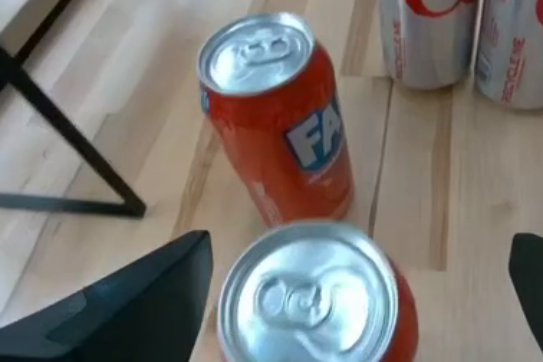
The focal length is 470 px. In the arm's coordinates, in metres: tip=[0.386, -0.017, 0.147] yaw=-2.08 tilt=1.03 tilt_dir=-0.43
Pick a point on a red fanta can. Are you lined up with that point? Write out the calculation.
Red fanta can: at (309, 318)
Going straight down, the gripper lands at: (371, 306)
Gap right in the image ≈ -0.018 m
Gap up in the image ≈ -0.002 m
Image right, in the arm's axes = (cos(yaw), sin(yaw)) = (cos(-2.08), sin(-2.08)) = (-0.487, -0.873)
Image up, in the arm's axes = (-sin(yaw), cos(yaw)) = (0.873, -0.487)
Move = gap right * image right + gap up * image up = -0.018 * (-0.487, -0.873) + (-0.002) * (0.873, -0.487) = (0.007, 0.017) m
Target = tip + move = (0.386, -0.017) + (0.007, 0.017) = (0.393, 0.000) m
Length of the move = sqrt(0.007^2 + 0.017^2) = 0.018 m
Lined up (within 0.02 m)? 0.018 < 0.02, so yes
